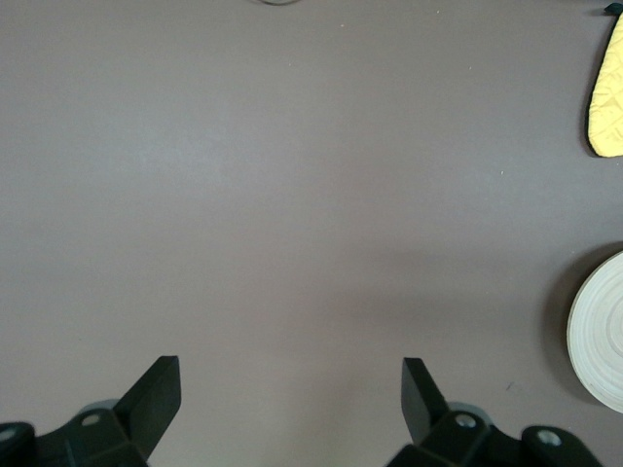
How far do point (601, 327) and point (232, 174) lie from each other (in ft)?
2.216

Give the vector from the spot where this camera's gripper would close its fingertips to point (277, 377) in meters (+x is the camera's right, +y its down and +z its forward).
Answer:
(-0.055, 0.186, 0.503)

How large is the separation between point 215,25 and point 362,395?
67.3 centimetres

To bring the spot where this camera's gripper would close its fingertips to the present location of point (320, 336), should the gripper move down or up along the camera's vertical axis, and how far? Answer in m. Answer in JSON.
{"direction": "down", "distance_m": 0.110}

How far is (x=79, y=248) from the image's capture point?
64.0cm

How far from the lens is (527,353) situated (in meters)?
0.666

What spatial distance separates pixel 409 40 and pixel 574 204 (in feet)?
1.290

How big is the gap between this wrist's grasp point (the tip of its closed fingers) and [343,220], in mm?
484

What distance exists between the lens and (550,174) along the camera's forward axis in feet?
2.073

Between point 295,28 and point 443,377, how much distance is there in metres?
0.644

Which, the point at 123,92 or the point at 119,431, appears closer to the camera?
the point at 119,431

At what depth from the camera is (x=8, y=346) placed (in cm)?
65.8

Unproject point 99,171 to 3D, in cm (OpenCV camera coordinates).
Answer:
(-35.9, -11.1, 62.7)

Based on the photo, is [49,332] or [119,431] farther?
[49,332]

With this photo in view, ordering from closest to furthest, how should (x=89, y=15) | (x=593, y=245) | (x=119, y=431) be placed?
(x=119, y=431) < (x=89, y=15) < (x=593, y=245)

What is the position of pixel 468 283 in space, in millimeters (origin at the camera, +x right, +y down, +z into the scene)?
(267, 79, 651)

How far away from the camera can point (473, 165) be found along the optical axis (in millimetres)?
629

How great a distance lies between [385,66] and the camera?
0.611m

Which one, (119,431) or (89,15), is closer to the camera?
(119,431)

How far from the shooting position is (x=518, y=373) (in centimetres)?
66.9

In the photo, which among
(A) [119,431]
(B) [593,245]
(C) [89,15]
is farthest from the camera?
(B) [593,245]

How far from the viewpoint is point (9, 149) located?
0.622 meters

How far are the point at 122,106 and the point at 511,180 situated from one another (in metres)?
0.659

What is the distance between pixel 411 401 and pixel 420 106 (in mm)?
570

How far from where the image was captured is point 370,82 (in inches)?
24.13

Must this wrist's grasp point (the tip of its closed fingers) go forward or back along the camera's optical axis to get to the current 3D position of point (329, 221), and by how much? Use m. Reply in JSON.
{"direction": "forward", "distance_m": 0.472}

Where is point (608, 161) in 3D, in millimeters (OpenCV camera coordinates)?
(496, -128, 630)
